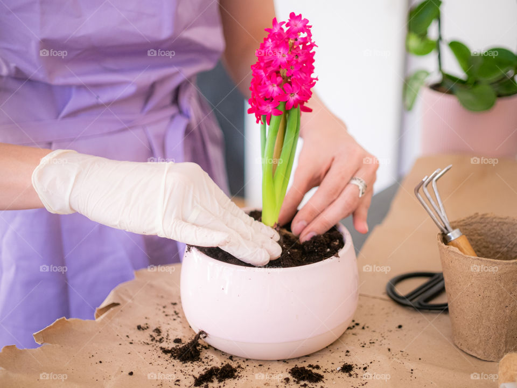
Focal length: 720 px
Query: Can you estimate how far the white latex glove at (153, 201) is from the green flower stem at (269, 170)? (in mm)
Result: 115 mm.
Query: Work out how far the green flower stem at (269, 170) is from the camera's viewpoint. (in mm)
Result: 677 mm.
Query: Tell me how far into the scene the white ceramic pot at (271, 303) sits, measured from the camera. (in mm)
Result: 612 mm.
